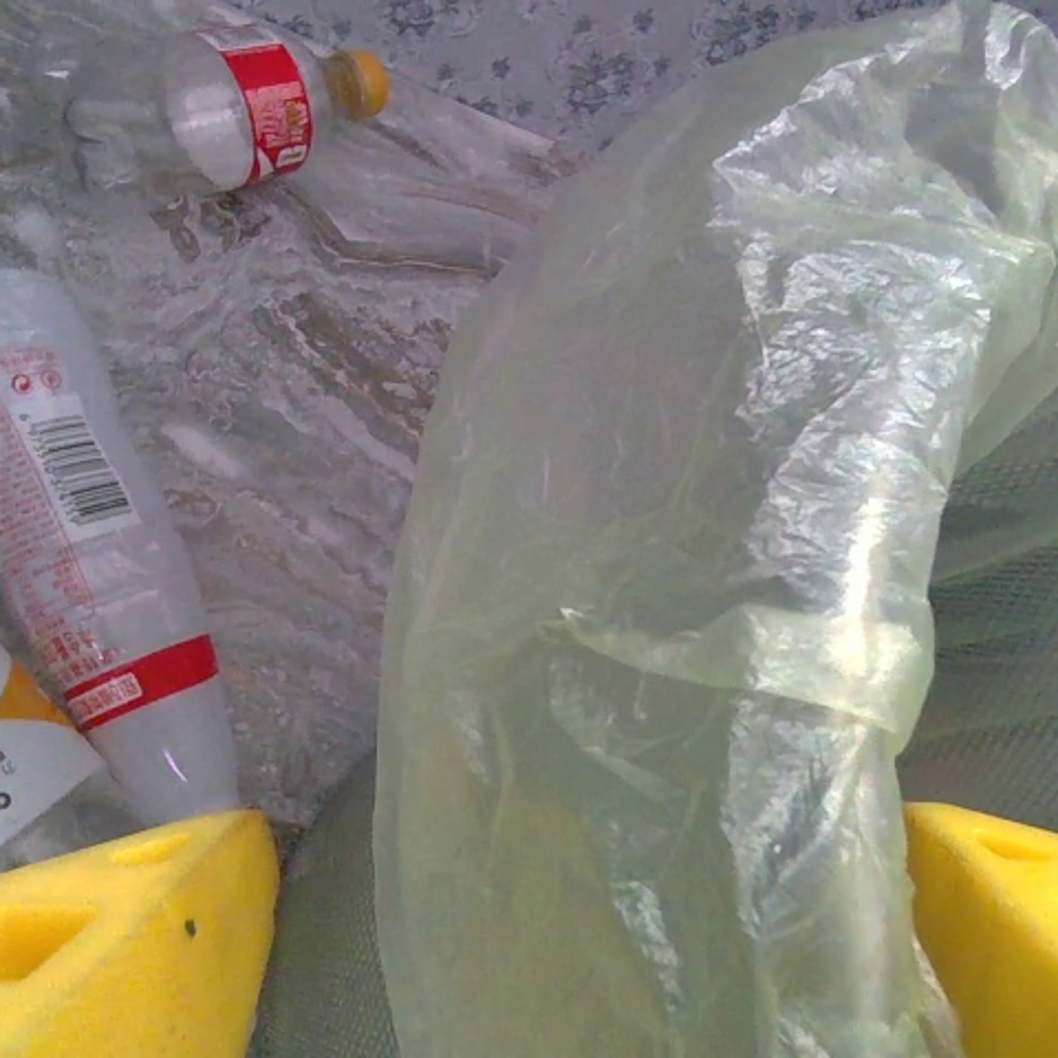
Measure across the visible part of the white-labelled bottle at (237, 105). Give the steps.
Real size ~ 14.3 cm
Opposite edges: (68, 130), (387, 84)
Size in the image = sqrt((387 - 68)**2 + (130 - 84)**2) = 322 px
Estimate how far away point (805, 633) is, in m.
0.07
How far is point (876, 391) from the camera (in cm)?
8.2
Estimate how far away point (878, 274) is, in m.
0.09
